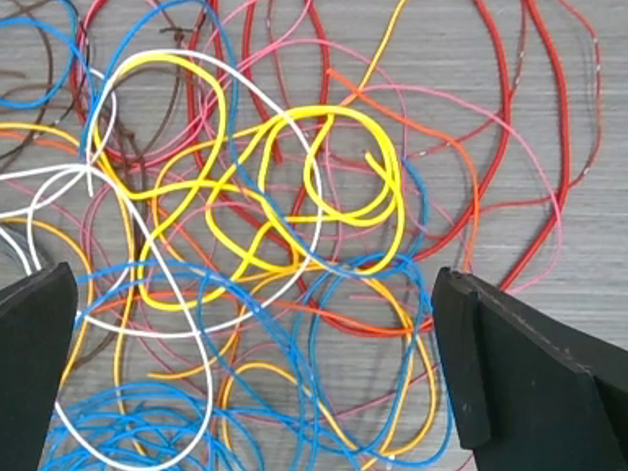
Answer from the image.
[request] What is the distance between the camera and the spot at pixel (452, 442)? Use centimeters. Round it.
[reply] 31 centimeters.
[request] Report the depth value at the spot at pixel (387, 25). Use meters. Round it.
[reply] 0.35 meters.
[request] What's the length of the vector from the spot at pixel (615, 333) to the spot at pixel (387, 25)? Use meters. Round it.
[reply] 0.20 meters.
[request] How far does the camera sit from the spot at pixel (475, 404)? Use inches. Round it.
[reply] 5 inches.
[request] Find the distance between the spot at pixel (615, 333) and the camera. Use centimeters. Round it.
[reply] 32 centimeters.
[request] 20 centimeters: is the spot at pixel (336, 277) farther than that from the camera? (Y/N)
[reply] Y.
